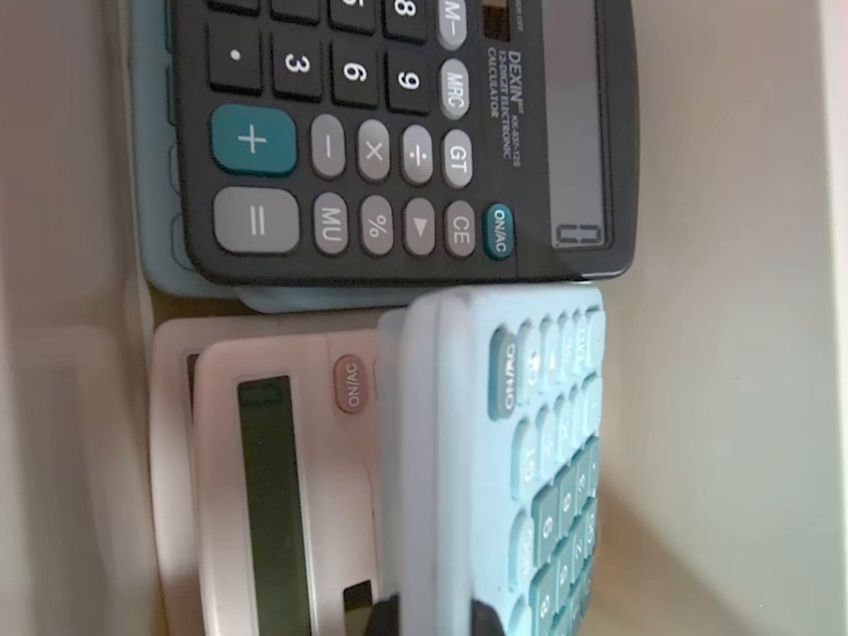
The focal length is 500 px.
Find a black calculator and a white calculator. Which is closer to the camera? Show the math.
Black calculator: pixel (403, 113), depth ≈ 15.9 cm
White calculator: pixel (492, 357), depth ≈ 8.8 cm
Compare the depths: 8.8 < 15.9
Answer: white calculator
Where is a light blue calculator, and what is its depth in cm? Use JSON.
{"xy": [171, 274], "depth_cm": 15.5}
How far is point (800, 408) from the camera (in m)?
0.161
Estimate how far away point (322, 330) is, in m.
0.169
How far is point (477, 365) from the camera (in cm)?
8.1
